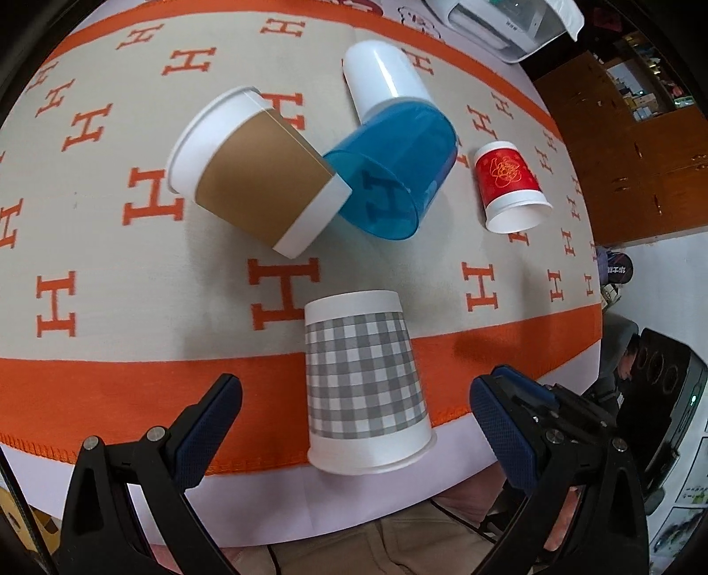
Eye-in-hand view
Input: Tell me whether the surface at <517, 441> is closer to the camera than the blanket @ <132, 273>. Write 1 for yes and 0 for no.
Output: 1
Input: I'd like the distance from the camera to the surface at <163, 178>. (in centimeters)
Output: Its depth is about 13.7 cm.
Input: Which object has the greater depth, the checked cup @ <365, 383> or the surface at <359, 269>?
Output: The surface at <359, 269> is the more distant one.
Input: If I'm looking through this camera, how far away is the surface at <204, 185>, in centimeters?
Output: It's roughly 10.8 cm from the lens.
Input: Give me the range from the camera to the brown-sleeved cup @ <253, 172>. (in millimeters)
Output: I'd estimate 109 mm.
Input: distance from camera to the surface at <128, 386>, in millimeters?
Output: Maybe 120 mm.
